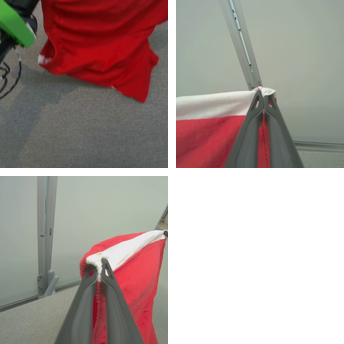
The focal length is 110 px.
between the surface at (77, 236) and the grey post located at (46, 234) which is further from camera
the surface at (77, 236)
From this vantage point, how far off is the surface at (66, 231)?
around 54.1 cm
Depth-wise, which is further back, the surface at (51, 318) or the surface at (95, 201)?
the surface at (95, 201)
the camera and the surface at (5, 274) more than 100 cm apart?
no
depth from camera for the surface at (54, 311)
around 35.6 cm
